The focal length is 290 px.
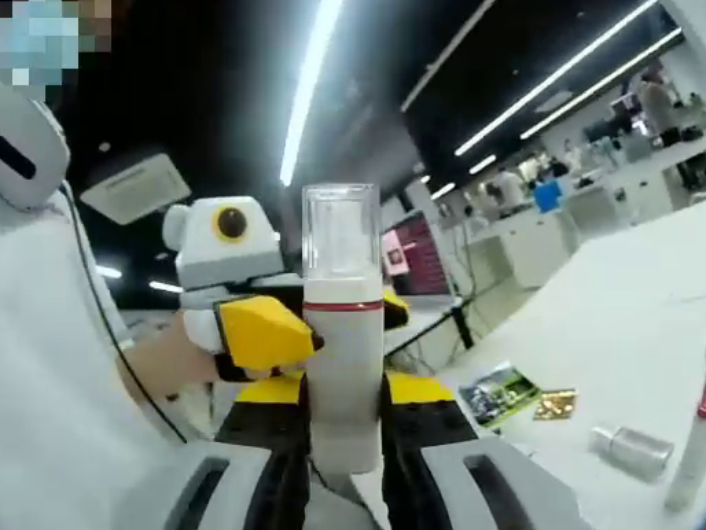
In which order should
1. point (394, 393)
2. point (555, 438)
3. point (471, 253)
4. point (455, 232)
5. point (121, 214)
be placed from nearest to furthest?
point (394, 393)
point (555, 438)
point (121, 214)
point (471, 253)
point (455, 232)

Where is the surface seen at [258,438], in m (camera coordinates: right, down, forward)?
(-0.025, 0.048, 0.066)

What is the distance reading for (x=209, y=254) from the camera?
18.0 centimetres

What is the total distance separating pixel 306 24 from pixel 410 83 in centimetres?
165.9

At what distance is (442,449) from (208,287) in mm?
172

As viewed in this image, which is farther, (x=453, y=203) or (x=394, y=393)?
(x=453, y=203)

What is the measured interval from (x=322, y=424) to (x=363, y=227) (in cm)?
7.6

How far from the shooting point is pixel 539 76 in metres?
3.114

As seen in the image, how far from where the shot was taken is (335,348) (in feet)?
0.319

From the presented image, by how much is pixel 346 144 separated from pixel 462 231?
334.4 cm

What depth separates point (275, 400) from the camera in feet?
0.282

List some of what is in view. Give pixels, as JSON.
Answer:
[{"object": "table", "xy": [627, 315]}, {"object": "small silver bottle", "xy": [629, 449]}]

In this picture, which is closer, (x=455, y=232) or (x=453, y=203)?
(x=455, y=232)

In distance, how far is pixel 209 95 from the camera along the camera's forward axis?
1.839m

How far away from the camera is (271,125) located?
2534 mm

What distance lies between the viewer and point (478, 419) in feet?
1.311

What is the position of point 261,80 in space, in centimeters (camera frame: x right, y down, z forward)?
(-75.0, -151.2, 196.1)

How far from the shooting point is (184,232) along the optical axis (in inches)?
7.11
